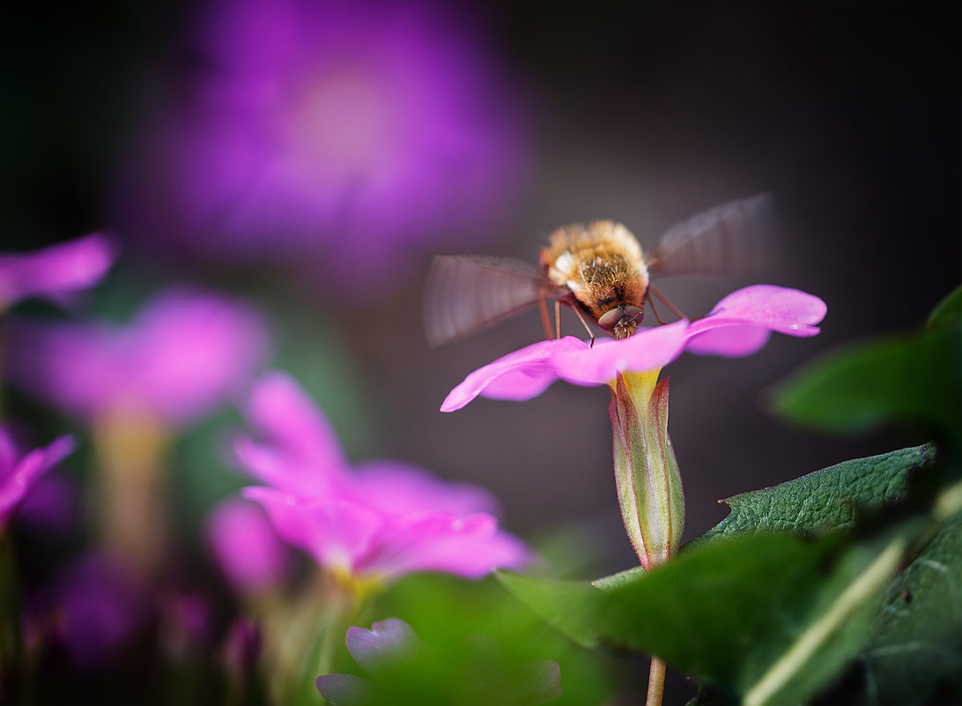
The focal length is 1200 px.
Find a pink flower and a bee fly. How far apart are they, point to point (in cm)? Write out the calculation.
Pink flower: pixel (646, 345), depth ≈ 7.3 cm
Bee fly: pixel (594, 271), depth ≈ 9.6 cm
Offset in the image plane ≈ 0.6 cm
Depth offset = 9.6 - 7.3 = 2.3 cm
Total distance = √(offset in the image plane² + depth offset²) = √(0.6² + 2.3²) = 2.4 cm
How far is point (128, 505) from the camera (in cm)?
13.7
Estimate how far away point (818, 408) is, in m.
0.06
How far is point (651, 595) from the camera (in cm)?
6.3
